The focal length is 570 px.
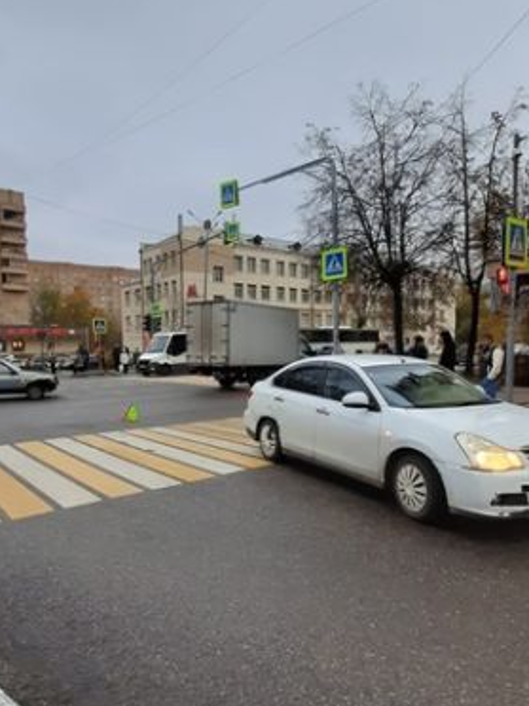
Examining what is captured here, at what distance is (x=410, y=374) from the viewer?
6.76 meters

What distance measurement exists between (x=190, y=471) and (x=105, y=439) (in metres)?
3.05

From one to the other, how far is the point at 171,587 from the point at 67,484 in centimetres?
333

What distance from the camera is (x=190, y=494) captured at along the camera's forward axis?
6592 mm

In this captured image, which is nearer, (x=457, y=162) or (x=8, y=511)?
(x=8, y=511)

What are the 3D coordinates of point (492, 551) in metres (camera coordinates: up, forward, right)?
(-1.66, 4.88, 1.89)

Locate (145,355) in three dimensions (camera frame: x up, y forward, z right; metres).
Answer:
(-0.19, 31.41, -6.63)

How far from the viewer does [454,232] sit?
21063 millimetres

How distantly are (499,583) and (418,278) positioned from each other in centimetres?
2051

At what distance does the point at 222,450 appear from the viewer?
9094 mm

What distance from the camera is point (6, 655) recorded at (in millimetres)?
3172

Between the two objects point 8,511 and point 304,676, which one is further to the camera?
point 8,511

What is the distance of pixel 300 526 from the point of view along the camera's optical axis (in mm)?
5475

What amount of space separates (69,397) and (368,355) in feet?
45.4

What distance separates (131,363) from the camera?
35479mm

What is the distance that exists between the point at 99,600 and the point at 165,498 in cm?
253

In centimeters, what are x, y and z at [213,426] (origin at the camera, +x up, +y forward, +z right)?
(-152, 1180, -107)

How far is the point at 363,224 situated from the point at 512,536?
16356 mm

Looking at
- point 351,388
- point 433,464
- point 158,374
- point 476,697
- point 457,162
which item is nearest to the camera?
point 476,697

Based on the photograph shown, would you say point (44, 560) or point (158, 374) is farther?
point (158, 374)

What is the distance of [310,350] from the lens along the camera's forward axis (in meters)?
30.4

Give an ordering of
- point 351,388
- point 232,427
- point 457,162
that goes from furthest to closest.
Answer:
1. point 457,162
2. point 232,427
3. point 351,388

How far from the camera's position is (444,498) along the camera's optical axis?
5.35 meters
